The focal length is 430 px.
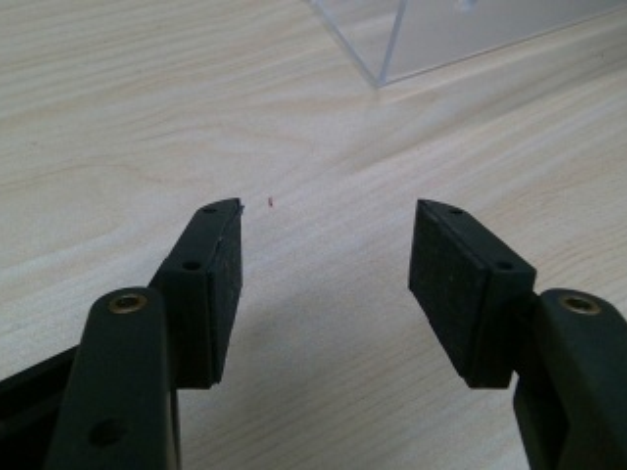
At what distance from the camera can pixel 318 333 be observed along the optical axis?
4.89 inches

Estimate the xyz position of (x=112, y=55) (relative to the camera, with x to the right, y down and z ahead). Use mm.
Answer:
(-82, -73, 169)

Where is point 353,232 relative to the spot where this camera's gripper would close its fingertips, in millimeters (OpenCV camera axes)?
(12, 4, 33)

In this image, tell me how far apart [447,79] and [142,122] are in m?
0.124

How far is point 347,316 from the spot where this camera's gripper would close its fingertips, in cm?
3.6

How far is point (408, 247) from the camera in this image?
0.459ft

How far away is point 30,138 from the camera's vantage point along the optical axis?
147 mm

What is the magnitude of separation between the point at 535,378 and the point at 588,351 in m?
0.015

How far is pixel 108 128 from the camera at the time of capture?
6.00 inches

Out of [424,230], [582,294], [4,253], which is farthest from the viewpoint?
[4,253]

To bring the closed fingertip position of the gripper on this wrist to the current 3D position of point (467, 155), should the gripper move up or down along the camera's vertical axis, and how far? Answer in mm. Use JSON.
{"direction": "up", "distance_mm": 25}

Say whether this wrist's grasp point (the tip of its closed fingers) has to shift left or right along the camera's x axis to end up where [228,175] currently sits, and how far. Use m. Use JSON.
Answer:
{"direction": "left", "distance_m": 0.031}

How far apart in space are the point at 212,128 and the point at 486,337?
0.389 feet

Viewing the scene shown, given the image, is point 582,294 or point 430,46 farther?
point 430,46

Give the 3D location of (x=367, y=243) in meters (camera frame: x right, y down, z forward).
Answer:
(0.017, 0.003, 0.140)

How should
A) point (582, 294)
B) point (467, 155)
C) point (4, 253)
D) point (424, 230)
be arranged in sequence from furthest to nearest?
point (467, 155)
point (4, 253)
point (424, 230)
point (582, 294)

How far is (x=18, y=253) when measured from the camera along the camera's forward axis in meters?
0.127

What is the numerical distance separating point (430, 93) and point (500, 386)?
0.414ft

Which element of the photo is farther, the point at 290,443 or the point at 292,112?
the point at 292,112

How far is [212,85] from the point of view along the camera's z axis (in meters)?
0.167

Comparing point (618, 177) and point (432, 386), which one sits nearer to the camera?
point (432, 386)

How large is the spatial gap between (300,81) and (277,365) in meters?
0.112

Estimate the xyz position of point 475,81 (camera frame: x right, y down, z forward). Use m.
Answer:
(0.068, -0.065, 0.180)

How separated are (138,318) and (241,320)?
5.9cm

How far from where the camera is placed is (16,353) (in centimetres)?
11.4

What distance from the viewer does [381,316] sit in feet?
0.421

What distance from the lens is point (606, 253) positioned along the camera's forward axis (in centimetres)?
14.6
